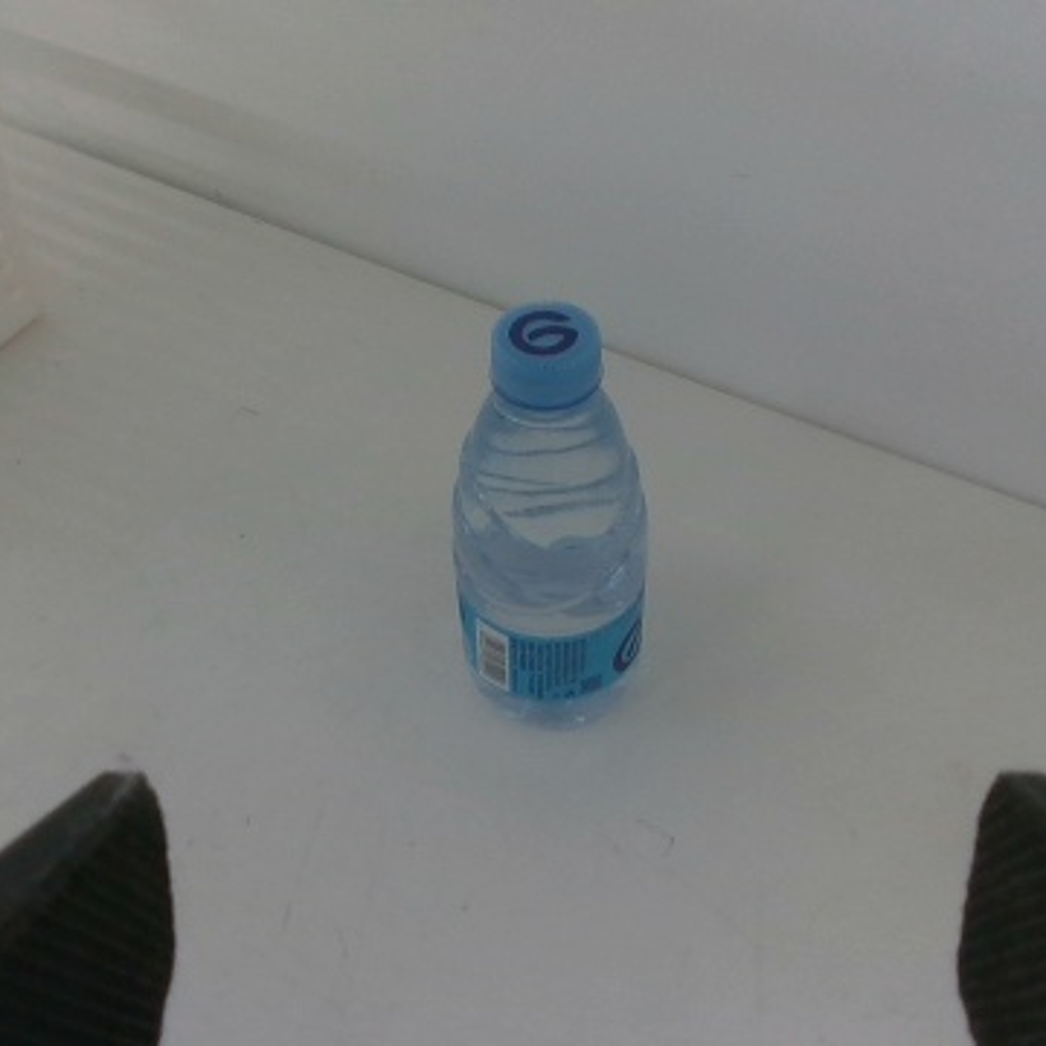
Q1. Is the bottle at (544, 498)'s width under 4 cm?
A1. No.

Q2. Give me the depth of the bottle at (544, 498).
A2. 39.4 cm.

